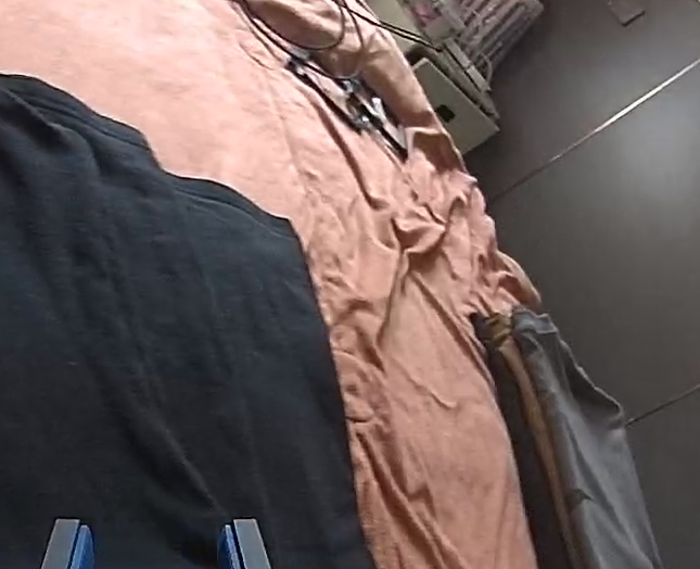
<question>Which lies at the greater depth: the surface at (x=615, y=54) or the surface at (x=684, y=475)?</question>
<answer>The surface at (x=615, y=54) is further away.</answer>
<question>Between the surface at (x=615, y=54) and the surface at (x=508, y=12), how far is it, in m? Round it.</question>
<answer>They're about 0.3 m apart.</answer>
<question>If you measured straight from the surface at (x=691, y=278) to the surface at (x=482, y=429) with a ruler, what would you get, in m? Round it.</question>
<answer>roughly 1.2 m</answer>
